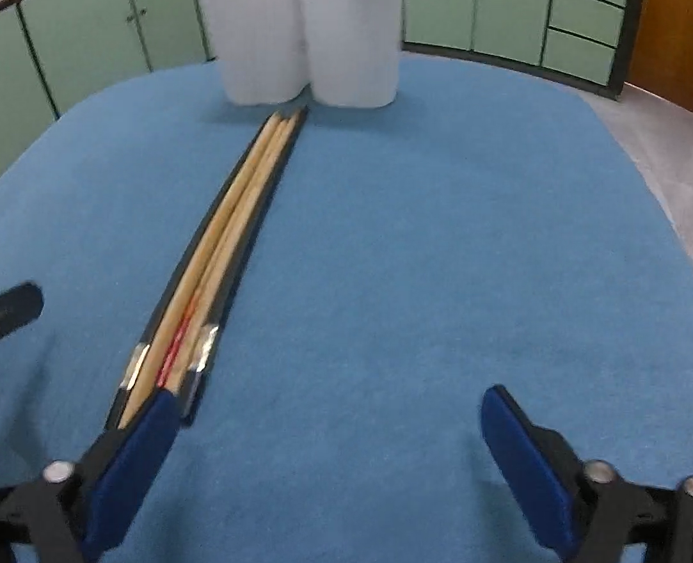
In terms of distance to the camera, between point (149, 54) and point (264, 349) the larger belongs to point (149, 54).
From point (578, 55) to point (398, 386) it is 2078 mm.
Point (210, 366) has a depth from the camera of 146 mm.
Seen from the camera, point (539, 220) lies at a depth of 196 mm.
The 3D distance between point (456, 391) and point (149, 54) comes to 1811 mm.
